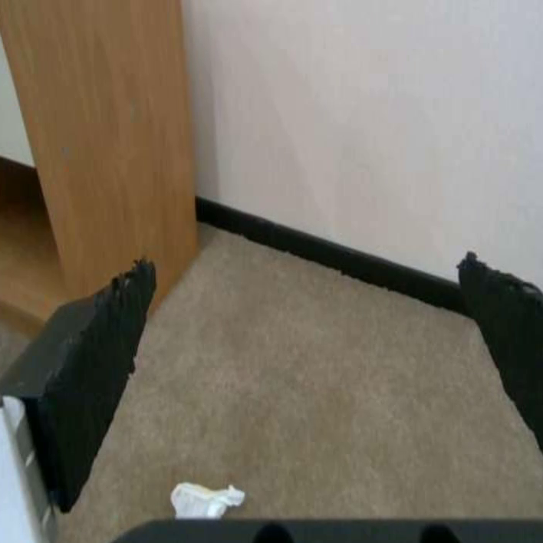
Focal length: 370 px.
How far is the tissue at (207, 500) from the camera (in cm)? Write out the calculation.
True span ≈ 9.2 cm
Edge pixels: (170, 500), (243, 500)
Apparent span = 243 - 170 = 73 px
Depth = focal length · true span / apparent span = 370 · 9.2 / 73 = 46.6 cm
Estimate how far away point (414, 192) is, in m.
0.67
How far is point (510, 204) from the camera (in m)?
0.61
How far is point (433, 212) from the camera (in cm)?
66.7
